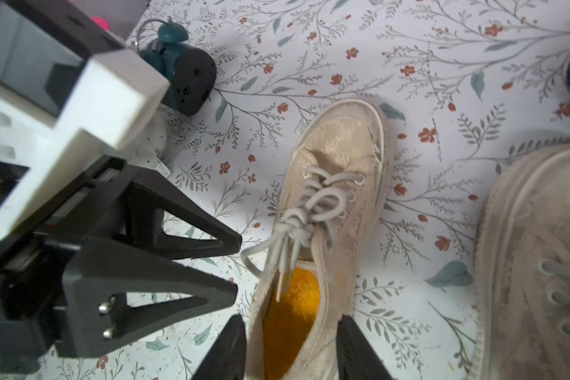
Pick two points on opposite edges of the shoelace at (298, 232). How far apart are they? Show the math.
Real span ≈ 9.3 cm
Opposite edges: (266, 274), (346, 172)
Apparent span = √((346 − 266)² + (274 − 172)²) = 130 px
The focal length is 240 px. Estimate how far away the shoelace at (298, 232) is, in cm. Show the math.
Distance = focal length × real span ÷ apparent span = 240 × 9.3 ÷ 130 = 17.2 cm
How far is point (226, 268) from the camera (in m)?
0.27
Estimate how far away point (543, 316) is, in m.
0.14
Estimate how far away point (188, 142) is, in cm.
35.8
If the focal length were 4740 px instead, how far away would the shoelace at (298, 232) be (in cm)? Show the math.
Distance = focal length × real span ÷ apparent span = 4740 × 9.3 ÷ 130 = 339.1 cm
